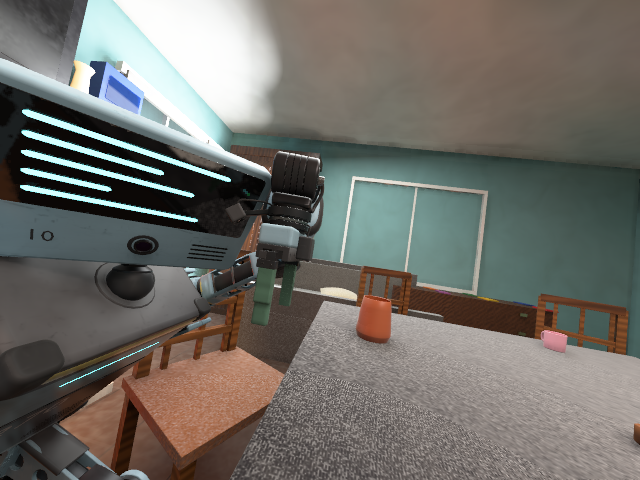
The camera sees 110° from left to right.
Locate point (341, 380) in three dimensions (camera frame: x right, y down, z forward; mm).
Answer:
(48, 314, 506)

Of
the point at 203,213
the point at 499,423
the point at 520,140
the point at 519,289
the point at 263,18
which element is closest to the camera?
the point at 203,213

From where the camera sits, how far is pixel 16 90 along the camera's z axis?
21.1cm

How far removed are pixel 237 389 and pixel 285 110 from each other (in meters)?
3.02

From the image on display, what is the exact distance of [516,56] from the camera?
69.33 inches

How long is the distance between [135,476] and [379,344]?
709 millimetres

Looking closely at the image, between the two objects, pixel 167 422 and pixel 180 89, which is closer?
pixel 167 422

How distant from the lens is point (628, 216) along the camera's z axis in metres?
2.96

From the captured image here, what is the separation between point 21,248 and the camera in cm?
28.4

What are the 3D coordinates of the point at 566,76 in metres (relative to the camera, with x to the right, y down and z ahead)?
(2.026, -1.344, 1.861)

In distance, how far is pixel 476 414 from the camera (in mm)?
457

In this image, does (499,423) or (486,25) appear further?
(486,25)

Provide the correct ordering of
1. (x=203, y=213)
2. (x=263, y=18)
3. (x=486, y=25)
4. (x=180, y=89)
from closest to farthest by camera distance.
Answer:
(x=203, y=213)
(x=486, y=25)
(x=263, y=18)
(x=180, y=89)

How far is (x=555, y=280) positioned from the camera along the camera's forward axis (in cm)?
299.9

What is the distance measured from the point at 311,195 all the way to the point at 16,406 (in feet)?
1.52

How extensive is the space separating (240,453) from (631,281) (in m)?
4.76

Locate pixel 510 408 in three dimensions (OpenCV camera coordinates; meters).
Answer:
(0.420, 0.371, 0.499)

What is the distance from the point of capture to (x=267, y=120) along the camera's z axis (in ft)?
10.51

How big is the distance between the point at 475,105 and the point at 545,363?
248.7 centimetres

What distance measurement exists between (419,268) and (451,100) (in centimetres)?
203.8

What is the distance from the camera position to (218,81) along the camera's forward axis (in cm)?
256.1

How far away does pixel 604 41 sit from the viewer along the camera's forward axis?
1564mm

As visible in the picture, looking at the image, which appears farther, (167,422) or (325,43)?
(325,43)
